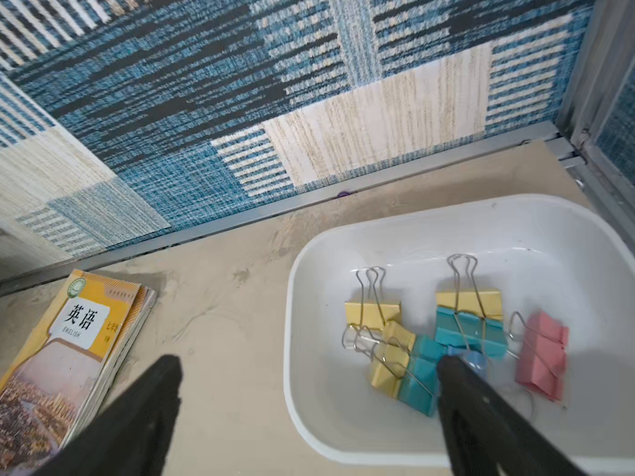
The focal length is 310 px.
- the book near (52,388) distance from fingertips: 0.440 m.
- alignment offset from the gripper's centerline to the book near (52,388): Left 0.310 m; down 0.262 m.
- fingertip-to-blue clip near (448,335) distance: 0.209 m.
